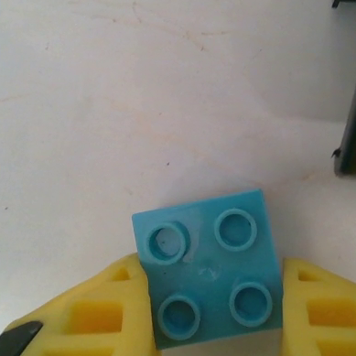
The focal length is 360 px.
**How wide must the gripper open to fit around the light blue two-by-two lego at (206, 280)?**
Approximately 3.0 centimeters.

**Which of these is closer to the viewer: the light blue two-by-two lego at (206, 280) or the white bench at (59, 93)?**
The light blue two-by-two lego.

